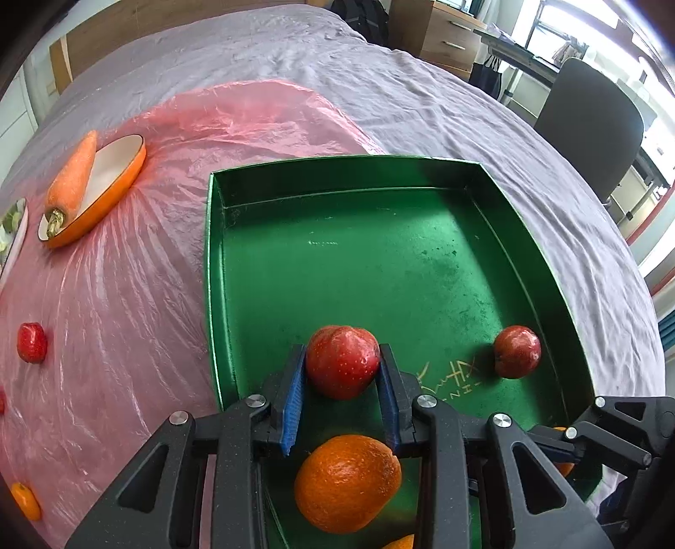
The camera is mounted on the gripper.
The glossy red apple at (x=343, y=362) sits 9.9 centimetres from the camera.
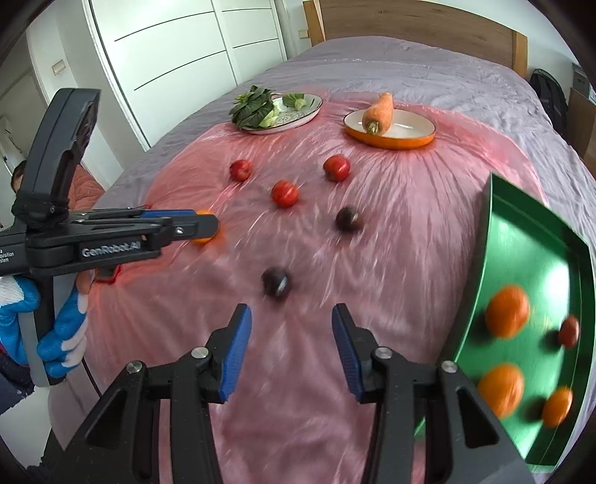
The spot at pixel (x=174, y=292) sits 22.8 centimetres from the camera.
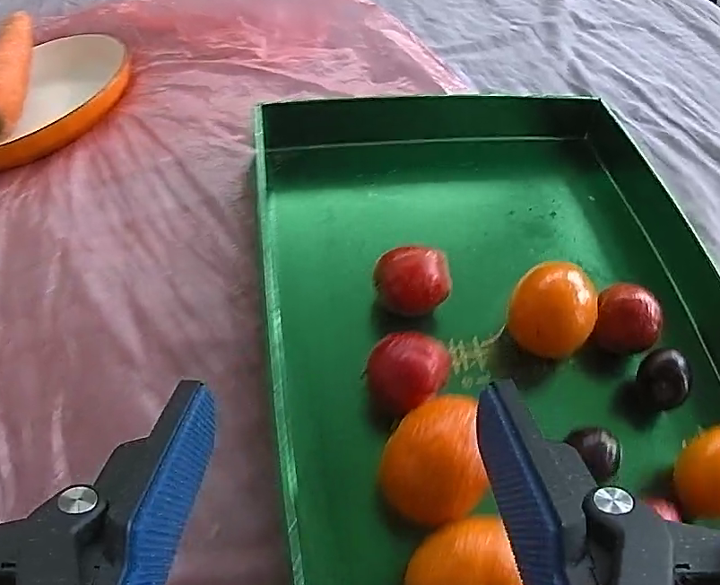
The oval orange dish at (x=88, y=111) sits 32.1 centimetres from the camera.
